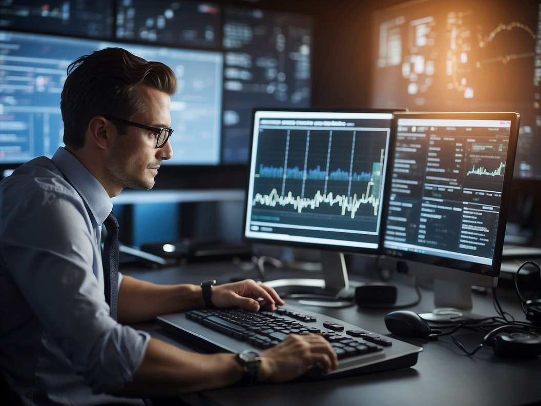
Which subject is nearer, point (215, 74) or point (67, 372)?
point (67, 372)

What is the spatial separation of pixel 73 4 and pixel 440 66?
58.1 inches

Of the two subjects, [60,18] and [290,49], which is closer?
[60,18]

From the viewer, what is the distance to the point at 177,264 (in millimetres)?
1948

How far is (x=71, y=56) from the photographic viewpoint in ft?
7.32

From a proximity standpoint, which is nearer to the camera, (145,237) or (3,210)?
(3,210)

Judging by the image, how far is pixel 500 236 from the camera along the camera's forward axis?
1.21 meters

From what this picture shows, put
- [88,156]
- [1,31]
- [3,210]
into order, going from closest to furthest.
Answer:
[3,210] → [88,156] → [1,31]

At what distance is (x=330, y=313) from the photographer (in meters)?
1.38

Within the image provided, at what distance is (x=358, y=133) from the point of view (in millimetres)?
1496

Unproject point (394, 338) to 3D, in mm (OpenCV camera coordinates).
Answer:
(237, 259, 1129)

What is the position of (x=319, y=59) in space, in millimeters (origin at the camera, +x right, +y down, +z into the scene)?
(241, -708, 2909)

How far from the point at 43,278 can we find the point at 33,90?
59.0 inches

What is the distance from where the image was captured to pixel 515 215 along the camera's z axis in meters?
1.84

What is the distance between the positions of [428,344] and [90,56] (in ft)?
2.84

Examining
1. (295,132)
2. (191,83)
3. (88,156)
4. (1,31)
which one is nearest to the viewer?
(88,156)

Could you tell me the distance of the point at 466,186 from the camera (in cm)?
129

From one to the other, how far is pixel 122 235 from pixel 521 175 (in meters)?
1.72

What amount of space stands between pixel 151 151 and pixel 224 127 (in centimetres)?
153

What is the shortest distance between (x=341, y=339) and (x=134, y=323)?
501mm

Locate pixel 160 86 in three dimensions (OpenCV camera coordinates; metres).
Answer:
(-0.22, -0.23, 1.18)

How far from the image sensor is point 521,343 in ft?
3.47

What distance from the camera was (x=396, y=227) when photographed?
4.64ft
